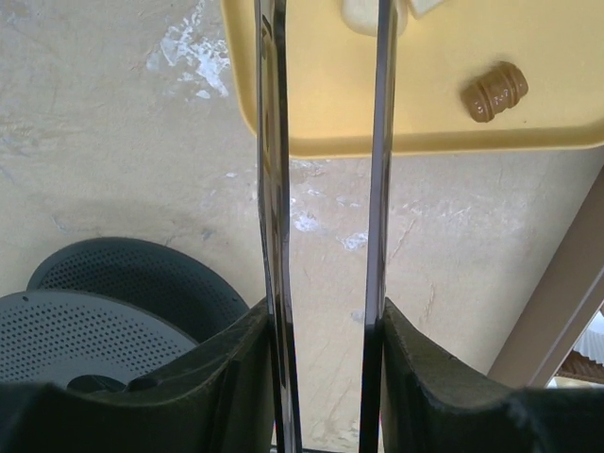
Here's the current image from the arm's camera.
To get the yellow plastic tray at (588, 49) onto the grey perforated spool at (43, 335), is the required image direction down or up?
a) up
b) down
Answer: b
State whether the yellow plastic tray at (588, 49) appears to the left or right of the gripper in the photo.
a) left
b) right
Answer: b
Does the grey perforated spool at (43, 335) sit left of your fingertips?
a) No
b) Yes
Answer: b
